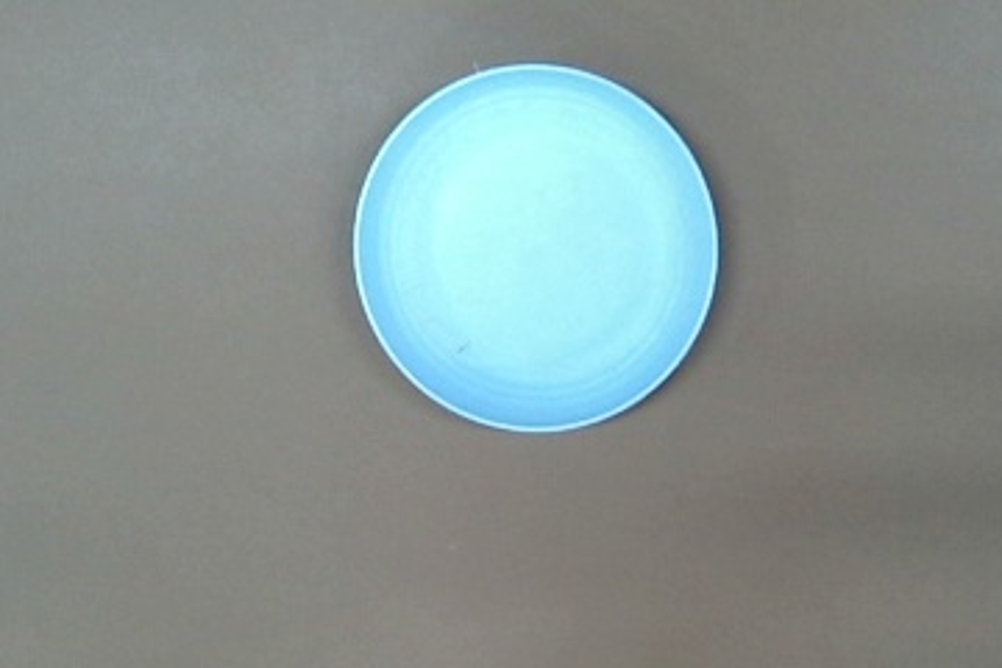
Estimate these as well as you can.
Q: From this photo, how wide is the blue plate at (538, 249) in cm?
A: That'd be about 19.7cm.
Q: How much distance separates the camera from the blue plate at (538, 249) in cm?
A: Depth: 60.2cm.
